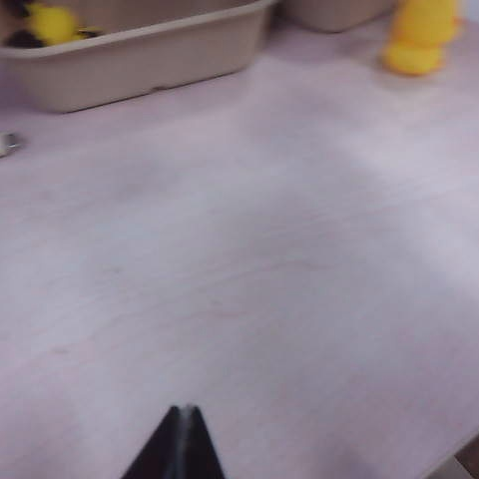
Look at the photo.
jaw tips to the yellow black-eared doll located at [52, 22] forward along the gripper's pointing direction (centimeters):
24.6
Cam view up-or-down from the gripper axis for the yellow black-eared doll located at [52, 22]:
up
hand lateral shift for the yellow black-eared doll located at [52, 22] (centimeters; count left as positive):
10.4
